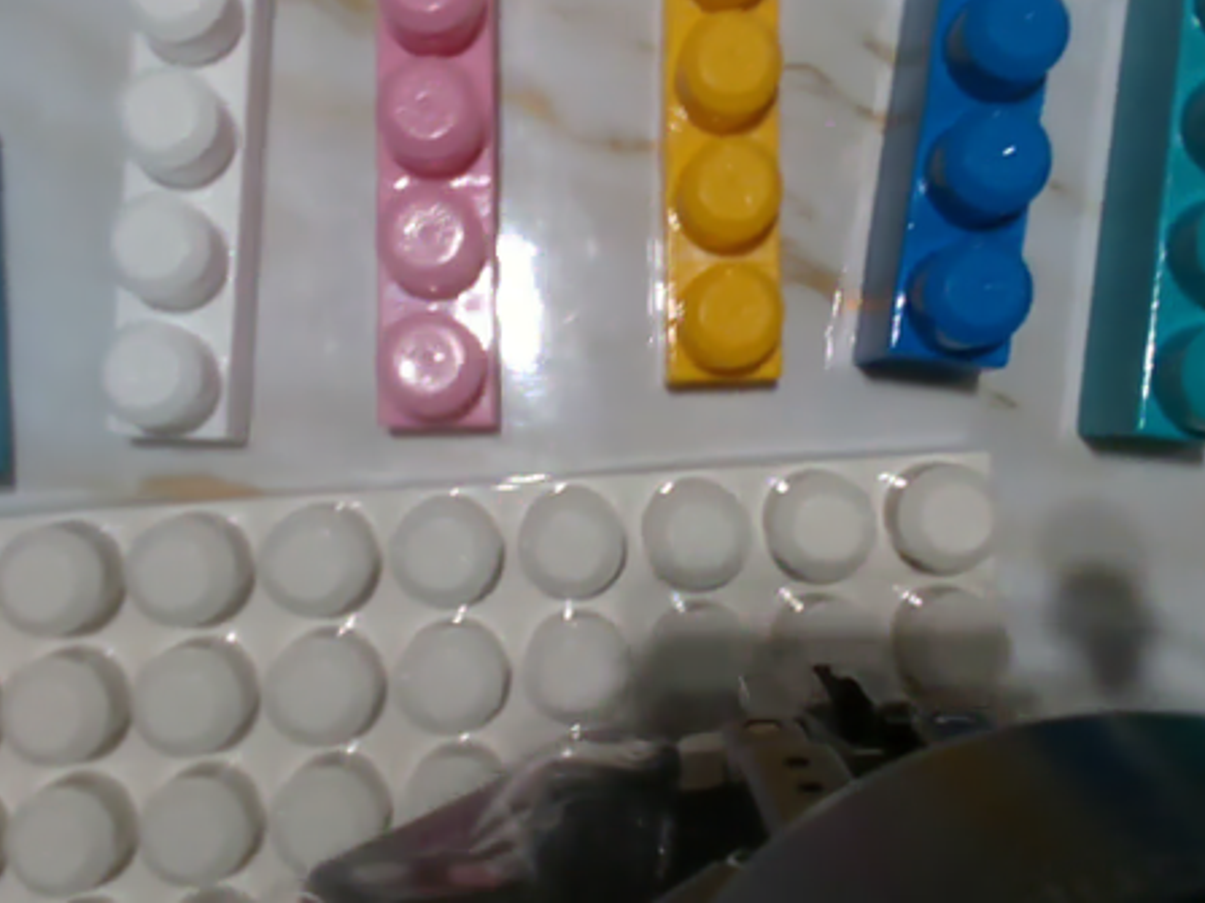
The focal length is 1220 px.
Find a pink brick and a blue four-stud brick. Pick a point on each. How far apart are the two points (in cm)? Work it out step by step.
Pink brick: pixel (440, 367), depth ≈ 30.6 cm
Blue four-stud brick: pixel (944, 300), depth ≈ 29.1 cm
Difference in the image plane ≈ 12.3 cm
Depth difference = 30.6 - 29.1 = 1.5 cm
Straight-line distance = sqrt(difference in the image plane^2 + depth difference^2) = sqrt(12.3^2 + 1.5^2) = 12.4 cm
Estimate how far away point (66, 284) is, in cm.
33.9
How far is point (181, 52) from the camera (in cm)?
31.5
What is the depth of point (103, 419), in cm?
33.8
